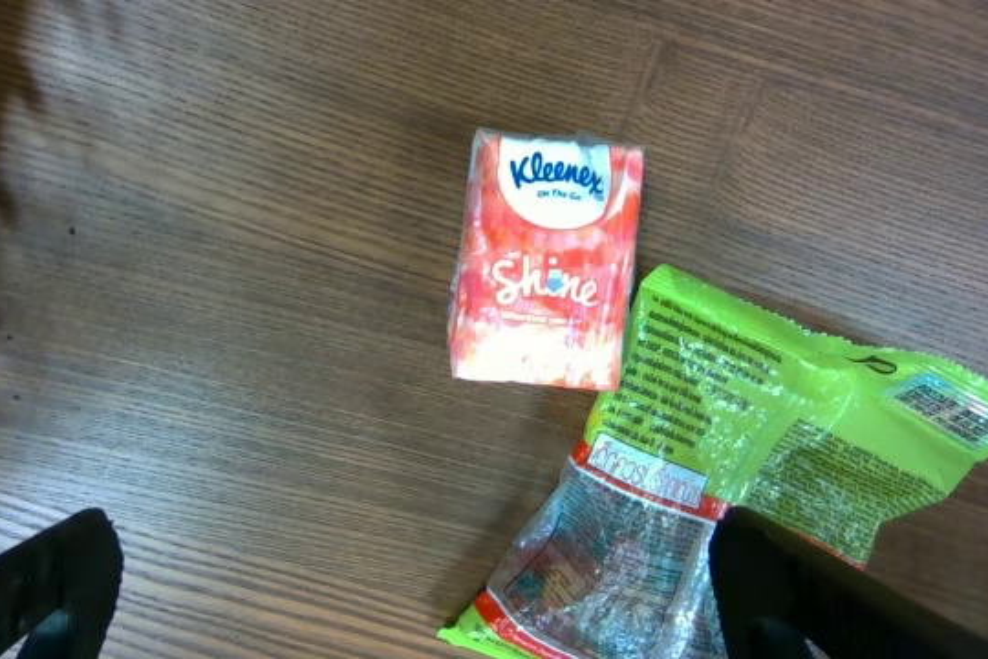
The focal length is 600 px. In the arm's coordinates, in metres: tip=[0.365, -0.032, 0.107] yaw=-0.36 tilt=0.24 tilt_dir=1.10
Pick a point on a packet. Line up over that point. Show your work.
Packet: at (553, 193)
Where the gripper would land: (406, 352)
Error right in the picture: about 0.041 m
Error up in the picture: about 0.055 m
Picture right, in the arm's axes = (cos(yaw), sin(yaw)) = (cos(-0.36), sin(-0.36)) = (0.936, -0.352)
Picture up, in the arm's axes = (-sin(yaw), cos(yaw)) = (0.352, 0.936)
Move = error right * picture right + error up * picture up = 0.041 * (0.936, -0.352) + 0.055 * (0.352, 0.936) = (0.058, 0.037) m
New position = tip + move = (0.365, -0.032) + (0.058, 0.037) = (0.423, 0.005) m
Distance to move = sqrt(0.058^2 + 0.037^2) = 0.069 m
Lined up before the move (within 0.02 m)? 0.069 >= 0.02, so no
